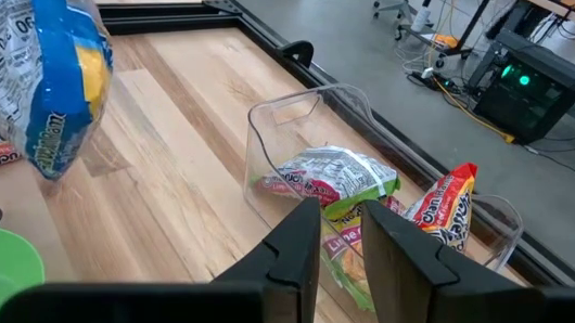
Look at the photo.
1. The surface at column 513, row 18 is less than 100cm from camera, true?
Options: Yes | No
No
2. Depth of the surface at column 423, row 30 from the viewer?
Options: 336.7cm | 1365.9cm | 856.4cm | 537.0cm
336.7cm
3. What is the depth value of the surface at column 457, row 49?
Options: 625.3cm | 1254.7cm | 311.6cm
311.6cm
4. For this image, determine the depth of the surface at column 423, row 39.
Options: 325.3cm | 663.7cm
325.3cm
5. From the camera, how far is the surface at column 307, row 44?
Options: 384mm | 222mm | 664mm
664mm
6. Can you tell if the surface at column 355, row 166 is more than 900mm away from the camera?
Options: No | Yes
No
